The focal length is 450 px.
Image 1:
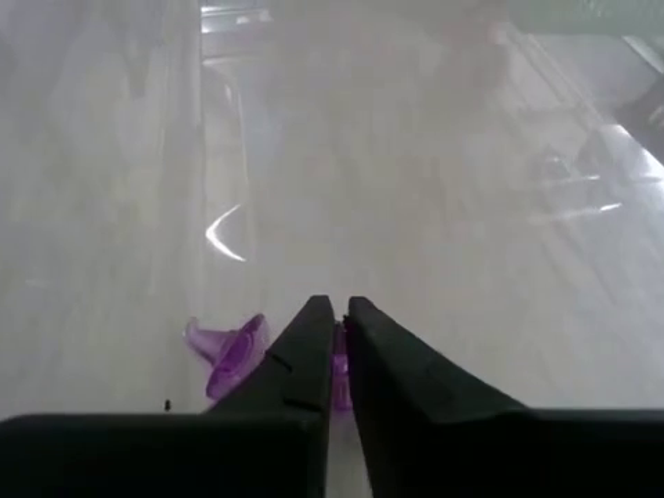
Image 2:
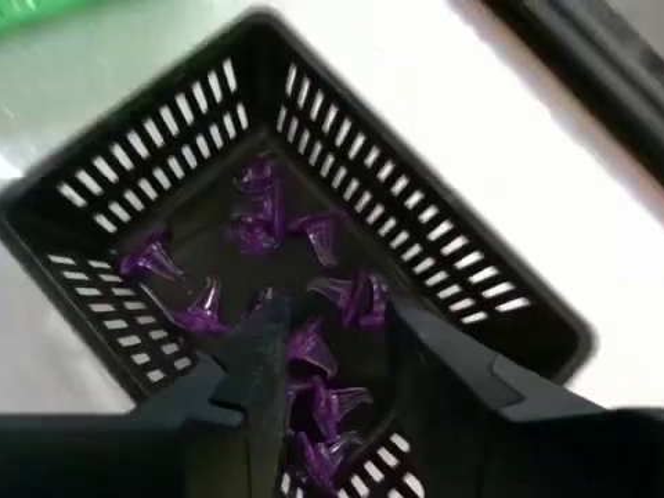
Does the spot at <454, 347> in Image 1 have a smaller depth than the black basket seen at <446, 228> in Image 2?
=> yes
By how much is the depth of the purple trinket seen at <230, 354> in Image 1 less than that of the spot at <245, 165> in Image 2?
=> 72mm
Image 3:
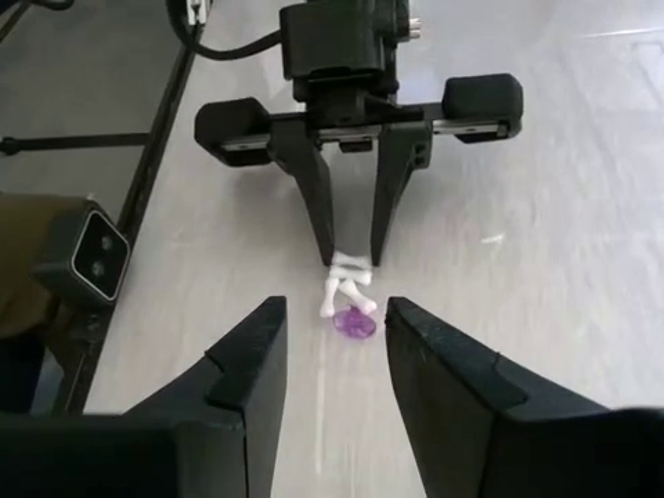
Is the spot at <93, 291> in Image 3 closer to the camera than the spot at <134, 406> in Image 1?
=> no
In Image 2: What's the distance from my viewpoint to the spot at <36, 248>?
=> 128mm
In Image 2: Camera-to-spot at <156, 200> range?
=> 176mm
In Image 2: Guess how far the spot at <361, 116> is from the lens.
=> 148mm
